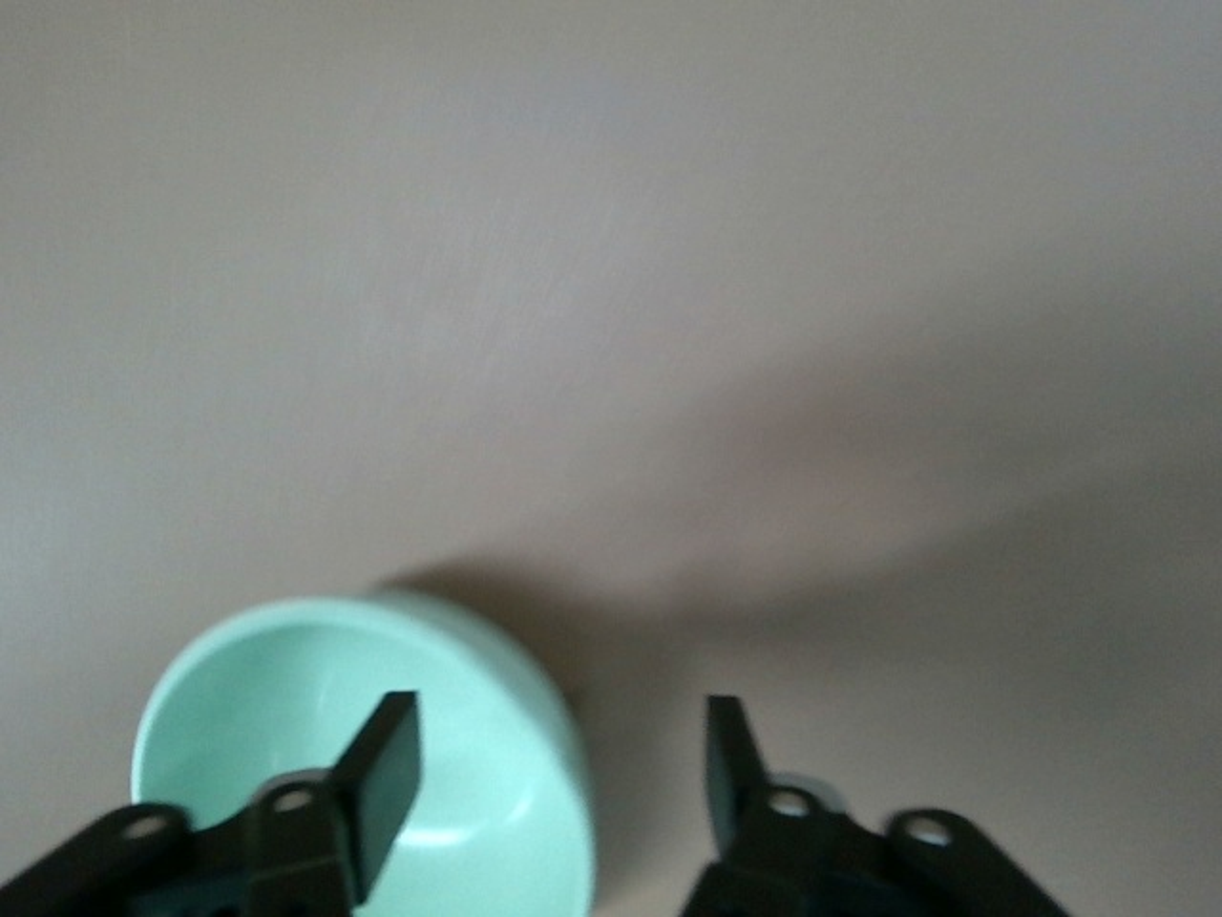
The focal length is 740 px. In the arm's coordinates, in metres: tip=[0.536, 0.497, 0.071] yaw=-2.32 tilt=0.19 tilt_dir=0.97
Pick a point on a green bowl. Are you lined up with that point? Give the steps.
Green bowl: pixel (249, 726)
Going straight down, the gripper lands at: (620, 620)
Error right in the picture ≈ -0.115 m
Error up in the picture ≈ -0.032 m
Picture right, in the arm's axes = (cos(yaw), sin(yaw)) = (cos(-2.32), sin(-2.32)) = (-0.681, -0.732)
Picture up, in the arm's axes = (-sin(yaw), cos(yaw)) = (0.732, -0.681)
Move = error right × picture right + error up × picture up = -0.115 × (-0.681, -0.732) + (-0.032) × (0.732, -0.681) = (0.055, 0.106) m
Target = tip + move = (0.536, 0.497) + (0.055, 0.106) = (0.591, 0.603) m
Length of the move = √(0.055² + 0.106²) = 0.119 m
Lined up (within 0.02 m)? 0.119 ≥ 0.02, so no
